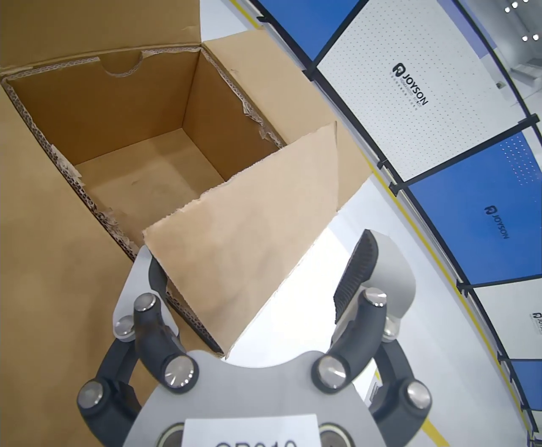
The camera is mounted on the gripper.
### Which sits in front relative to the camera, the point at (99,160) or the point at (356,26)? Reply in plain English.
Comparing the point at (99,160) and the point at (356,26), the smaller distance from the camera belongs to the point at (99,160).

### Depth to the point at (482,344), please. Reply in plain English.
From the lens, the point at (482,344) is about 2.23 m away.

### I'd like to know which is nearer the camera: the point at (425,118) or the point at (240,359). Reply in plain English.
Between the point at (425,118) and the point at (240,359), the one more in the foreground is the point at (240,359).

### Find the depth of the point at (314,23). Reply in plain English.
The depth of the point at (314,23) is 1.68 m.

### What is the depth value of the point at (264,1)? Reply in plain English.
The camera is separated from the point at (264,1) by 1.77 m.

